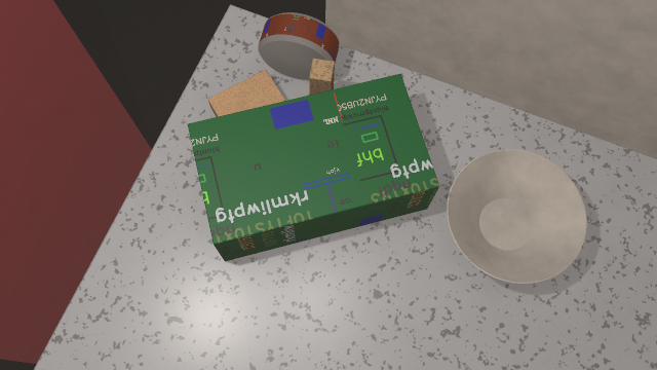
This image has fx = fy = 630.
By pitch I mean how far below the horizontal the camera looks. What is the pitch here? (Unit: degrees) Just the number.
71

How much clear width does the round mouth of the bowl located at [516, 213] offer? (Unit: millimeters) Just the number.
138

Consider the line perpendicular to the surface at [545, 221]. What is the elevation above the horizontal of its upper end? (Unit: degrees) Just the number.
48

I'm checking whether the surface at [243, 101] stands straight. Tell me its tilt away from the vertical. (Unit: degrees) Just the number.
90

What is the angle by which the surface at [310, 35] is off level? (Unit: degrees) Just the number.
21

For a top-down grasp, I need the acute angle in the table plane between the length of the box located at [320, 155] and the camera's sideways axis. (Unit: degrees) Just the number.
15

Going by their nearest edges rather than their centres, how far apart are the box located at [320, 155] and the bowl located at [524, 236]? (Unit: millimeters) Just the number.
14

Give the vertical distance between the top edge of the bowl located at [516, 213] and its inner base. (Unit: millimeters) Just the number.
38

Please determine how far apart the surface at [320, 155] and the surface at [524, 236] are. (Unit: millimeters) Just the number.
234

